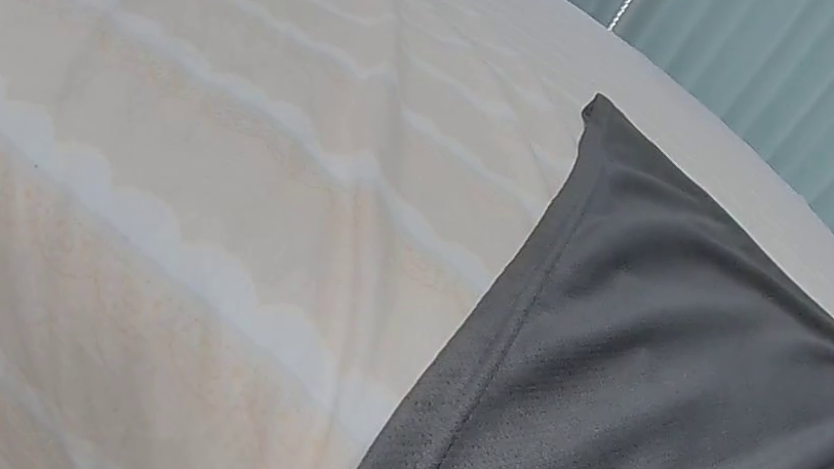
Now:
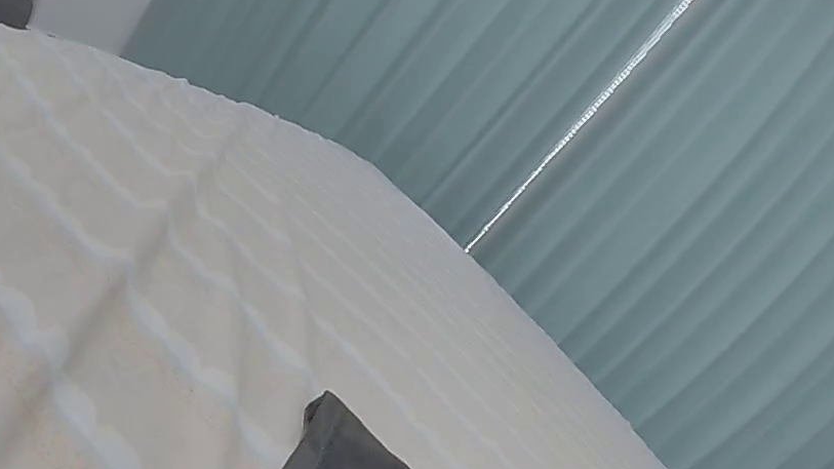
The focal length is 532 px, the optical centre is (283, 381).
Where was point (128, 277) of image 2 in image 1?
[396, 38]
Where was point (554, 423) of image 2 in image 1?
[742, 180]
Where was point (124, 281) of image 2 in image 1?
[395, 40]
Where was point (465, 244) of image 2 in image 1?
[604, 28]
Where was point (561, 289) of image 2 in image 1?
[712, 64]
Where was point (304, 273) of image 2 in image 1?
[506, 41]
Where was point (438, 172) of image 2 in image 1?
out of view
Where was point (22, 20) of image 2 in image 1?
out of view
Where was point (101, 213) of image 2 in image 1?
out of view
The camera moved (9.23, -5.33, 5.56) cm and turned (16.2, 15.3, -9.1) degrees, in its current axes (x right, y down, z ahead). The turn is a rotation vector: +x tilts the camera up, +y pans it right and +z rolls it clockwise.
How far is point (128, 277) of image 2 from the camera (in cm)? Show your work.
Match in image 1: (396, 38)
Lens distortion: too large to triangulate
Depth by eye ≈ 27.8 cm
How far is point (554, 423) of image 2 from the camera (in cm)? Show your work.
Match in image 1: (742, 180)
Lens distortion: too large to triangulate
Depth by eye ≈ 65.3 cm
